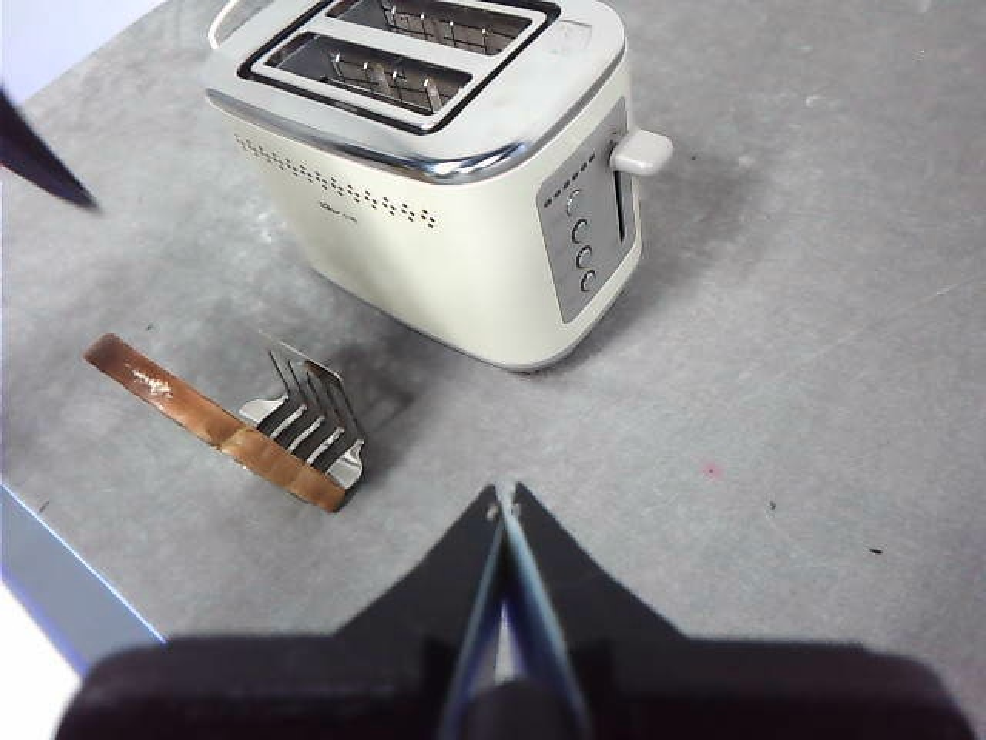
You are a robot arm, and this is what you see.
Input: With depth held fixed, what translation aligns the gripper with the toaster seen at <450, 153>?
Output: It needs 2.6 cm to the left and 4.8 cm up.
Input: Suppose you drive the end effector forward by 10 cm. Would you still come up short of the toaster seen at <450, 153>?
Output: yep
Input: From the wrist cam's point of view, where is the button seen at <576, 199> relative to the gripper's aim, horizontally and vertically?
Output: Roughly 3.7 cm to the right and 2.2 cm up.
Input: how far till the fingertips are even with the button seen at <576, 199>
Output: Roughly 26.9 cm.
